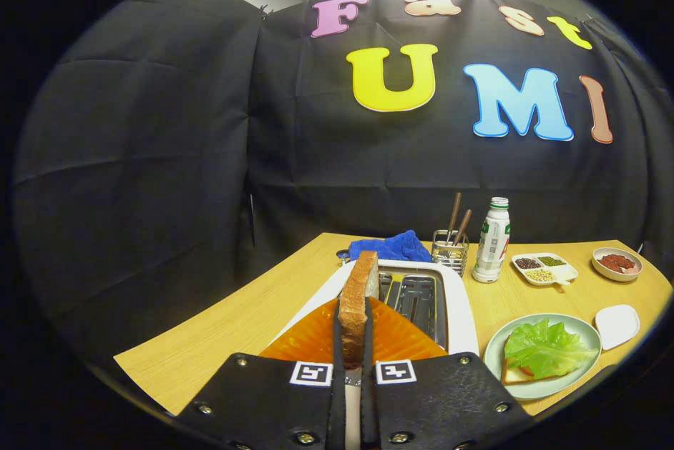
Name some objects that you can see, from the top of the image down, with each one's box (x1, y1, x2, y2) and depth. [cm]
- colorful foam letter: [346, 44, 438, 112], 68.9 cm
- white bottle: [472, 197, 510, 283], 40.9 cm
- metal wire basket: [431, 229, 469, 277], 45.2 cm
- blue towel: [348, 230, 432, 262], 48.7 cm

